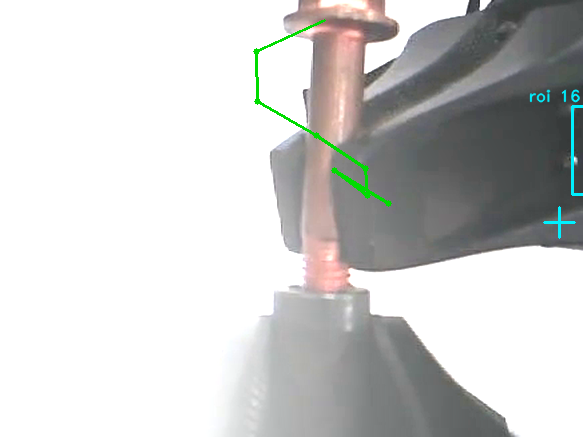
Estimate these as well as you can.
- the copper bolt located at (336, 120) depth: 11.5 cm
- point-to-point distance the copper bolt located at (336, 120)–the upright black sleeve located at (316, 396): 4.6 cm
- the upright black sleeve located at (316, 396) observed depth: 10.4 cm
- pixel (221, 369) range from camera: 9.5 cm
